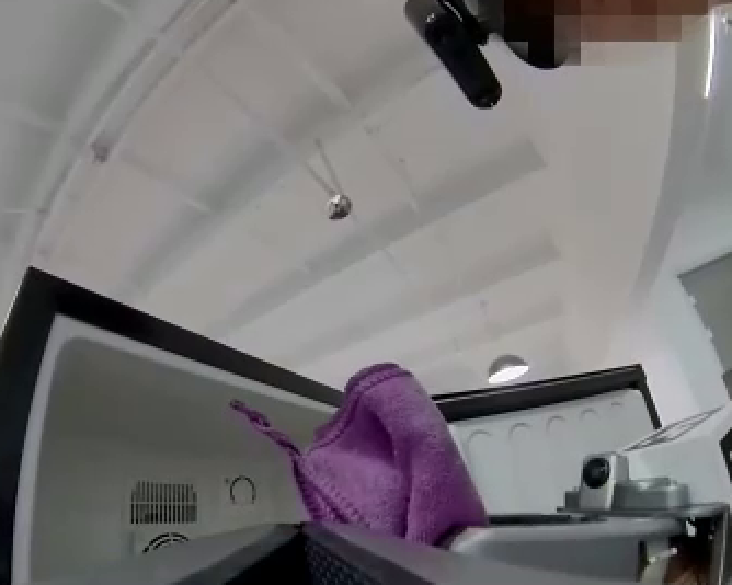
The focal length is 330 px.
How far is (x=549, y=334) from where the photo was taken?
5.018m

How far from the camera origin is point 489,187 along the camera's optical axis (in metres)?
3.255

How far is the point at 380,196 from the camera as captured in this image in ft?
10.161

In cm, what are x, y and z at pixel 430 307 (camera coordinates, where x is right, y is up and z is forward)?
(84.8, -19.0, 440.7)

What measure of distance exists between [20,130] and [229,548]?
3087mm

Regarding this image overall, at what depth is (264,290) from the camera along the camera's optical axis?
3689 mm

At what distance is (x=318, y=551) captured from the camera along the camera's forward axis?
0.270ft

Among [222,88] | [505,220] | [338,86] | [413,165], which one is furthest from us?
[505,220]

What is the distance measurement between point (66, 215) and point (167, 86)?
1.456 meters

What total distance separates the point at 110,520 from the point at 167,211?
2990mm

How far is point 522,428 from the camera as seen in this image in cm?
41.0

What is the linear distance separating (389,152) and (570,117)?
1.743 meters

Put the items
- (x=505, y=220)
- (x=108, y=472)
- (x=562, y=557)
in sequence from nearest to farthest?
(x=562, y=557)
(x=108, y=472)
(x=505, y=220)

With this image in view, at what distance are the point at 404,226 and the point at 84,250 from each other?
3.223m

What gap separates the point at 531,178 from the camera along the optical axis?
3231 millimetres

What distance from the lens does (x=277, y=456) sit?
0.443 m

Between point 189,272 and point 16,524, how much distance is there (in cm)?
360.9

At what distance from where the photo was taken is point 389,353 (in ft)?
16.009

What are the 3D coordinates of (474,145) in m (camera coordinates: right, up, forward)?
(0.971, 1.298, 2.913)

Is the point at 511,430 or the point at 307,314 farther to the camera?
the point at 307,314

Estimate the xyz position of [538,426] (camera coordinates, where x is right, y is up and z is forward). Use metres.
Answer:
(0.238, -0.170, 0.413)

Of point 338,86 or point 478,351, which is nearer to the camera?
point 338,86

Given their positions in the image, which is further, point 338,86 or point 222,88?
point 338,86
